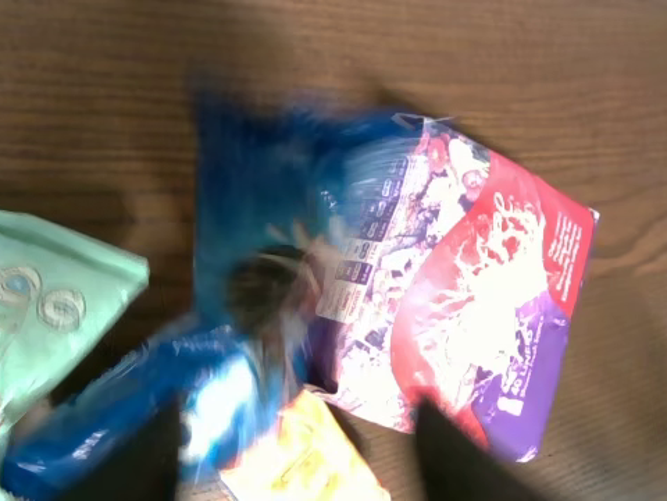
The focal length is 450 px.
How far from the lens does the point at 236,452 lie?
0.17 m

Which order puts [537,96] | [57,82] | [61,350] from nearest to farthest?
[61,350]
[57,82]
[537,96]

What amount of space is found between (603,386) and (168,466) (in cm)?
32.7

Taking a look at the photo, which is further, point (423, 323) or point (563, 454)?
point (563, 454)

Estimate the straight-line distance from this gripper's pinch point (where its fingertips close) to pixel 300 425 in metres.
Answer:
0.10

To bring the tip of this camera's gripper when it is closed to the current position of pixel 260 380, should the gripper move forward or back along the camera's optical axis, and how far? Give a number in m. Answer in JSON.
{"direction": "forward", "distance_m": 0.067}

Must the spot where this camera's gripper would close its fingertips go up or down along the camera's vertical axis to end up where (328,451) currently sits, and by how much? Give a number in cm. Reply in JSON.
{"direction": "down", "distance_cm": 5.2}

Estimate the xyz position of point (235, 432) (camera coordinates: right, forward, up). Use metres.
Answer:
(-0.036, 0.160, -0.066)

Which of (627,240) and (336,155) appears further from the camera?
(627,240)

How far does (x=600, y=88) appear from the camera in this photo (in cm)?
33.1

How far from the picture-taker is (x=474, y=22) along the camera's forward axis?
278 mm

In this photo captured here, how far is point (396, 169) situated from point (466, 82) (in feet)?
0.40

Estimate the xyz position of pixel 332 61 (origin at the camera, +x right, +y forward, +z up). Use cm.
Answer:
(-0.1, 23.1, 9.6)

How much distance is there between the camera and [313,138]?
21.7 cm

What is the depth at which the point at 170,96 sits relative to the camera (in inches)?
7.58

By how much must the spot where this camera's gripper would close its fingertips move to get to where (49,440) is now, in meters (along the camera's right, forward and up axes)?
(-0.077, 0.034, -0.024)

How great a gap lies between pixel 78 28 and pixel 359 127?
0.13 m

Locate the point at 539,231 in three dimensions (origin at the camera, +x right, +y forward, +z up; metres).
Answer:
(0.091, 0.207, 0.008)

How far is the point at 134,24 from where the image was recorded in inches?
7.33

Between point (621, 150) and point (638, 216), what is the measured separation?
0.05m

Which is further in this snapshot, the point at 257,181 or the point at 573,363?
the point at 573,363

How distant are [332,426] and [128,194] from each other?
0.432 feet

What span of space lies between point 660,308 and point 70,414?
0.40 meters

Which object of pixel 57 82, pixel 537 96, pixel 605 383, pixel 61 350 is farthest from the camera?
pixel 605 383

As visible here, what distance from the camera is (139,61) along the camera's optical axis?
187 mm

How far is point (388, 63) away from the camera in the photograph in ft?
0.81

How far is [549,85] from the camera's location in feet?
1.01
